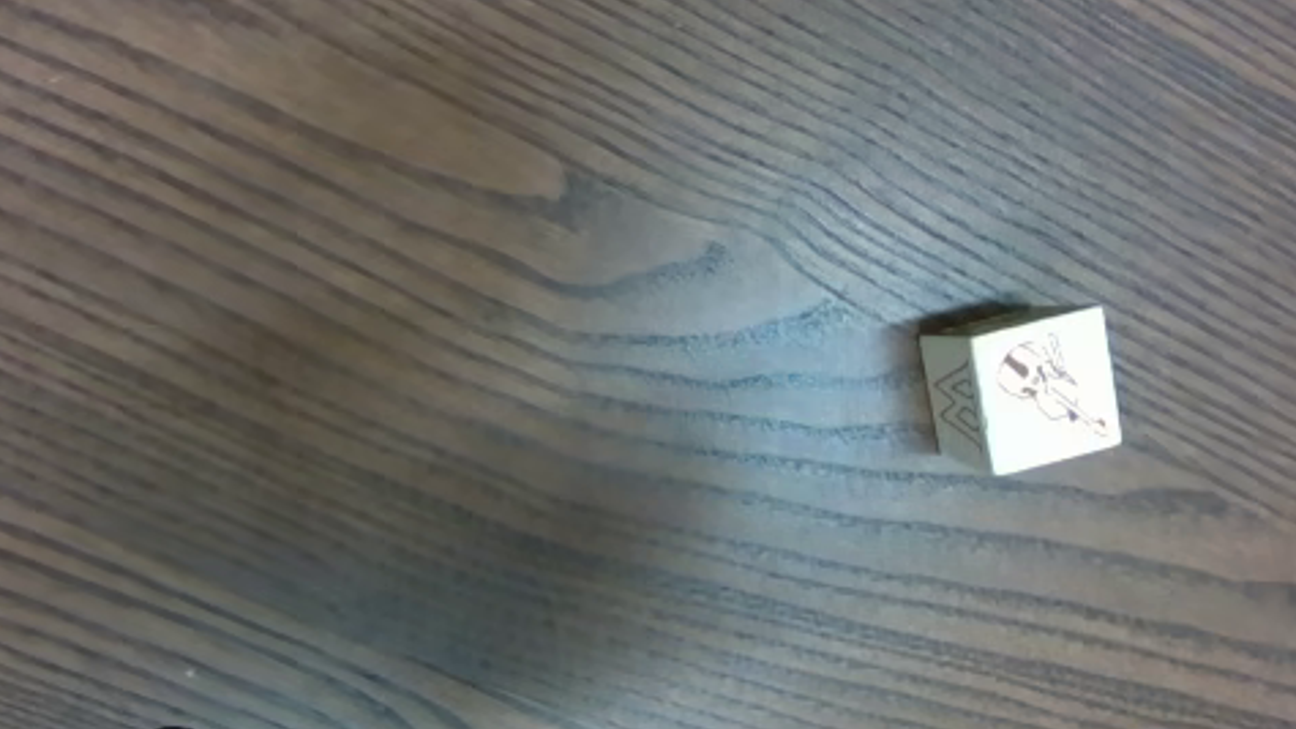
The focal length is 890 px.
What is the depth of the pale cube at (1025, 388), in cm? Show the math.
True size ~ 4.2 cm
Endpoints: (923, 404), (1112, 375)
Size in the image = sqrt((1112 - 923)**2 + (404 - 375)**2) = 191 px
Depth = focal length * true size / size in the image = 890 * 4.2 / 191 = 19.6 cm
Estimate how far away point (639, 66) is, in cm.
20.0
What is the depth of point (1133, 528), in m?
0.23
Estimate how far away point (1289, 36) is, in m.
0.21
